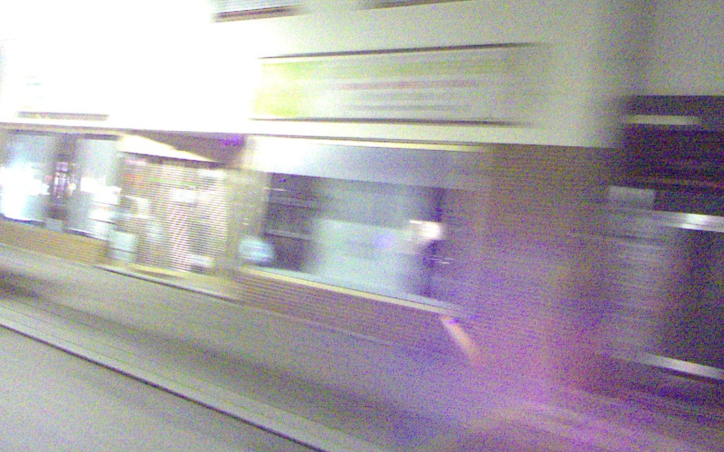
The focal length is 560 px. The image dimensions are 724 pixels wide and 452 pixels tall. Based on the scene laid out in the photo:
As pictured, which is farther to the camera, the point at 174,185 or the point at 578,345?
the point at 174,185

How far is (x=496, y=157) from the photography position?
6.84 m

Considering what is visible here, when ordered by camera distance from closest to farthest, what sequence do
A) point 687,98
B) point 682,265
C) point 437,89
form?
point 687,98
point 437,89
point 682,265

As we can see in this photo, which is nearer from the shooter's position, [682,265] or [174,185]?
[682,265]

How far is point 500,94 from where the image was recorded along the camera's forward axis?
6856 mm

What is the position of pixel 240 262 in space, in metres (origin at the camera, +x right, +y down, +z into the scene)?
(-2.22, 0.63, 10.08)

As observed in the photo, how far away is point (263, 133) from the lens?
328 inches

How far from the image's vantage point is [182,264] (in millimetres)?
9726

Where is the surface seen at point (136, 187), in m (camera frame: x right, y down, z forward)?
(-4.06, -0.65, 9.77)

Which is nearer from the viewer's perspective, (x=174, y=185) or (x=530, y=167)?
(x=530, y=167)

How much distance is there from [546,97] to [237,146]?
16.6ft

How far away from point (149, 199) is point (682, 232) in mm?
8351

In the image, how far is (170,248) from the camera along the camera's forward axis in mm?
9740

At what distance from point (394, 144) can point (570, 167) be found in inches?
84.9

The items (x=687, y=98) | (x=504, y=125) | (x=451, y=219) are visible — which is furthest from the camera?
(x=451, y=219)

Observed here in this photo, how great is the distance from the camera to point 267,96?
27.3ft

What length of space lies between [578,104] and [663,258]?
9.44 ft

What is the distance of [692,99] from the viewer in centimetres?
582

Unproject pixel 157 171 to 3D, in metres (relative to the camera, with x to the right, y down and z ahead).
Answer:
(-3.70, -0.94, 9.86)

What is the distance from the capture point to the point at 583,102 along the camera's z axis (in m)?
6.48

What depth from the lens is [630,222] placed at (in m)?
8.35

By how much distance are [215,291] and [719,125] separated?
6.92 metres

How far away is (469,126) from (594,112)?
136 cm
